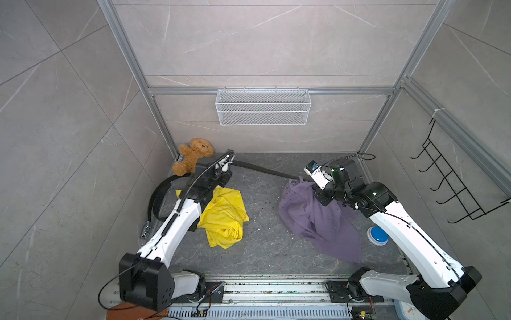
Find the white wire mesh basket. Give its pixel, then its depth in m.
(249, 103), 0.991 m
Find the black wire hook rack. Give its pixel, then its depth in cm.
(474, 211), 58.9 cm
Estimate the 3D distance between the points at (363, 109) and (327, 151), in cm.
31.8
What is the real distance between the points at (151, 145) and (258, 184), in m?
0.608
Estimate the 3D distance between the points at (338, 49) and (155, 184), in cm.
108.0
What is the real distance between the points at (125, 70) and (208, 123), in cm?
42.0
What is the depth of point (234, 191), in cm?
104.5
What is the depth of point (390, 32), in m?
0.772
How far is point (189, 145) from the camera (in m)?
1.152
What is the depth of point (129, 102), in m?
0.835
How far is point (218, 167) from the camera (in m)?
0.715
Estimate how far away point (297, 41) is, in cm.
78.3
